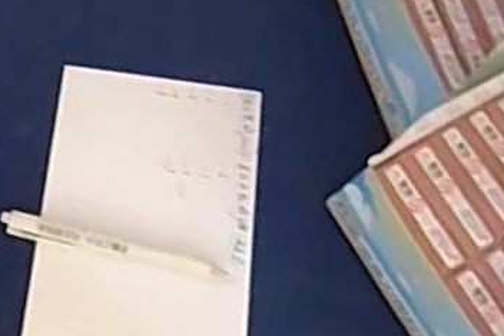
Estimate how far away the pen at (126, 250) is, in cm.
50.6
